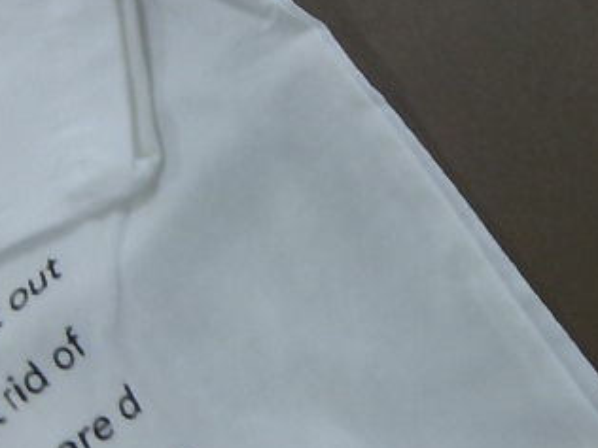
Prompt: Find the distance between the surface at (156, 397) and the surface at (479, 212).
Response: Looks like 10.2 cm.

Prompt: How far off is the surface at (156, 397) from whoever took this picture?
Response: Roughly 24.8 cm from the viewpoint.

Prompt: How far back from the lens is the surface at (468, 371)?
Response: Maybe 21.5 cm.

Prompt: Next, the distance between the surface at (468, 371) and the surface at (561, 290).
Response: Close to 3.0 cm.

